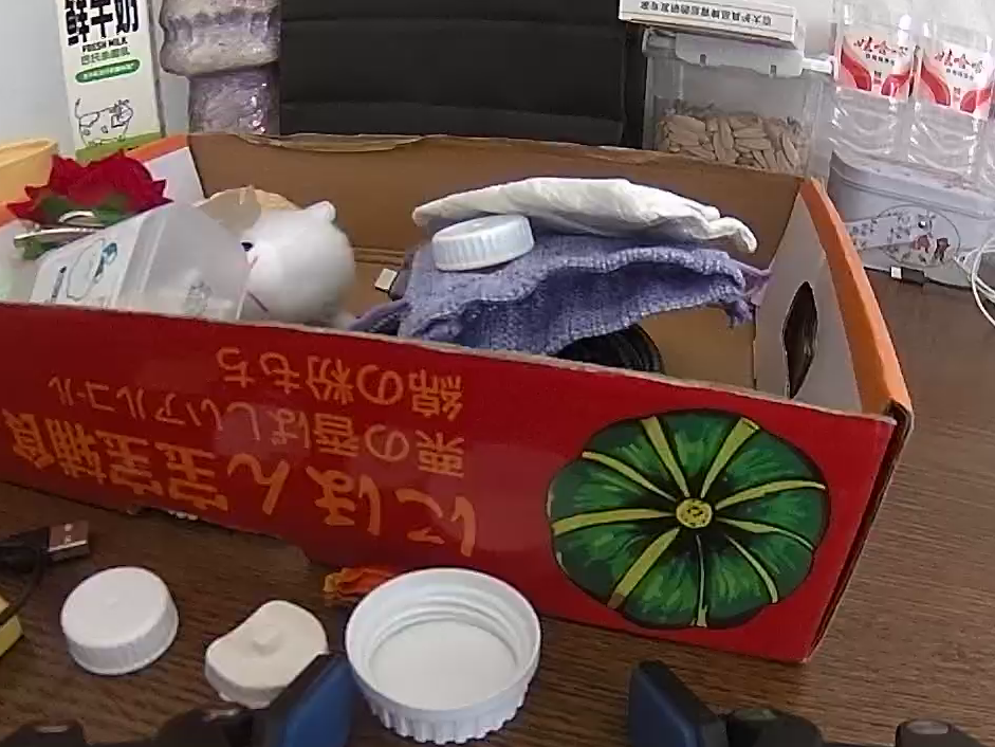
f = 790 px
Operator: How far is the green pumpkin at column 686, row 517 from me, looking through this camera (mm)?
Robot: 161 millimeters.
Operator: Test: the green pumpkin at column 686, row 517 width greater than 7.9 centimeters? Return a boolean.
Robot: False
